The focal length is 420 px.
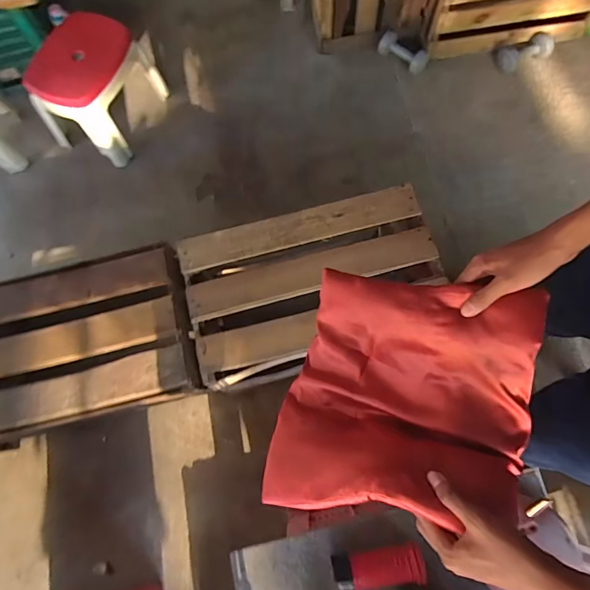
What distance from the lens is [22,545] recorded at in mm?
1165

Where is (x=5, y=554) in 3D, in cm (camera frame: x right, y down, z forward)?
(-79.9, 71.4, 116.0)

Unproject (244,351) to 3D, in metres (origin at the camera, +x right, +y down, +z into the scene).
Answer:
(-0.112, 0.123, 0.924)

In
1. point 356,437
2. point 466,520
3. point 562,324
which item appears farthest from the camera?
point 562,324

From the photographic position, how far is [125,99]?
140.4 centimetres

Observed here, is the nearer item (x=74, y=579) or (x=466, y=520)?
(x=466, y=520)

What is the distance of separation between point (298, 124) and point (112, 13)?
3.205ft

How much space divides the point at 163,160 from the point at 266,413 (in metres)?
0.932

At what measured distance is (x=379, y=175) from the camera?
4.960 ft

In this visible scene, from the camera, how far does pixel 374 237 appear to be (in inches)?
40.30

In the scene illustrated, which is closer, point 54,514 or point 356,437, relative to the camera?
point 356,437

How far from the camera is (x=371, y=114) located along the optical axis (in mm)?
1523

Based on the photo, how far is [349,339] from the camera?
2.081ft

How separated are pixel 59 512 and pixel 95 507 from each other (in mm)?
100

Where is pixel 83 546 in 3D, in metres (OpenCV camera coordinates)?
(-0.587, 0.696, 1.169)

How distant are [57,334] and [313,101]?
1189mm

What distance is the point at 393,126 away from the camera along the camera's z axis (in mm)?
1529

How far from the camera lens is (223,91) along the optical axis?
1.537 metres

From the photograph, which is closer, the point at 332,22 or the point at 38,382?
the point at 38,382

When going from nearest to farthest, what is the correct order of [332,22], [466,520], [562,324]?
[466,520] → [562,324] → [332,22]

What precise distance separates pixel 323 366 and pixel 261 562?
0.420 m

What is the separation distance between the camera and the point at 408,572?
746 millimetres

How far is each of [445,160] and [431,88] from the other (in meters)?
0.285
